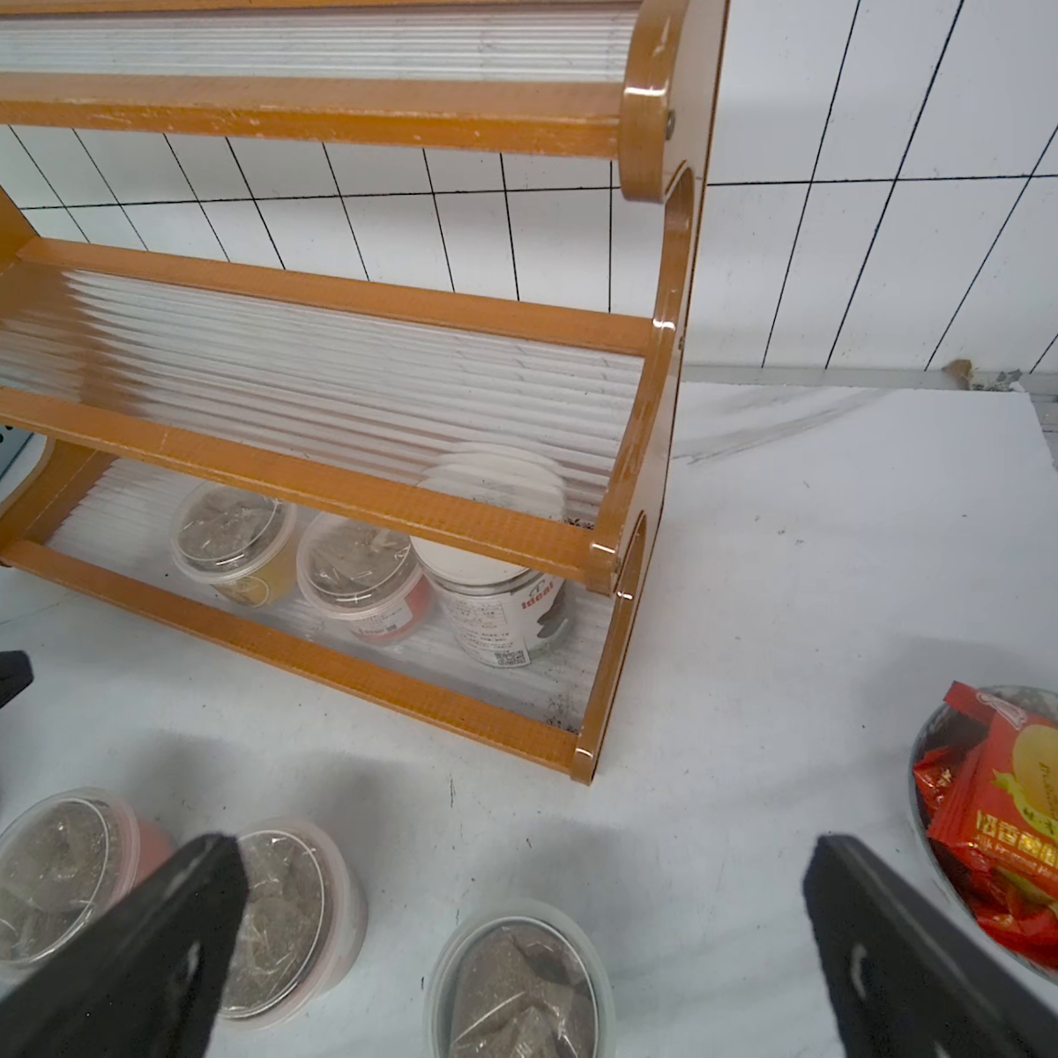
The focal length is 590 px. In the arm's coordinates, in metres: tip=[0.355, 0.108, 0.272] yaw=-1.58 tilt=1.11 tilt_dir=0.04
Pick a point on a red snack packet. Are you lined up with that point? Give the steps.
Red snack packet: pixel (1057, 806)
Going straight down, the gripper lands at: (574, 954)
Gap right in the image: about 0.209 m
Gap up in the image: about 0.049 m
Image right, in the arm's axes = (cos(yaw), sin(yaw)) = (cos(-1.58), sin(-1.58)) = (-0.009, -1.000)
Image up, in the arm's axes = (-sin(yaw), cos(yaw)) = (1.000, -0.009)
Move = gap right * image right + gap up * image up = 0.209 * (-0.009, -1.000) + 0.049 * (1.000, -0.009) = (0.047, -0.209) m
New position = tip + move = (0.355, 0.108) + (0.047, -0.209) = (0.402, -0.101) m
Length of the move = sqrt(0.047^2 + (-0.209)^2) = 0.214 m
Lined up (within 0.02 m)? 0.214 >= 0.02, so no
